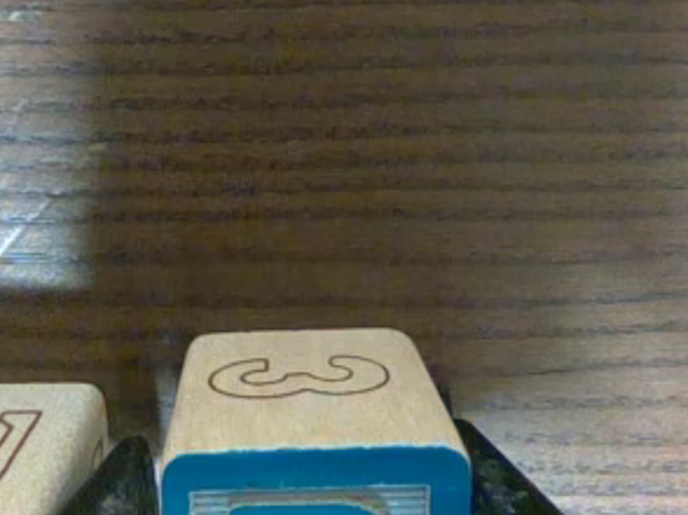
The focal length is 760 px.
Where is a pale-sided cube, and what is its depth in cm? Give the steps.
Pixel: (317, 462)
Edges: (162, 488), (469, 488)
Span in pixels = 469 - 162 = 307 px
Actual span ≈ 3.0 cm
Depth = focal length · actual span / span in pixels = 760 · 3.0 / 307 = 7.4 cm
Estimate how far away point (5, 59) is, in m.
0.091
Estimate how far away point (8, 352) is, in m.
0.100
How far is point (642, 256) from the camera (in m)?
0.098
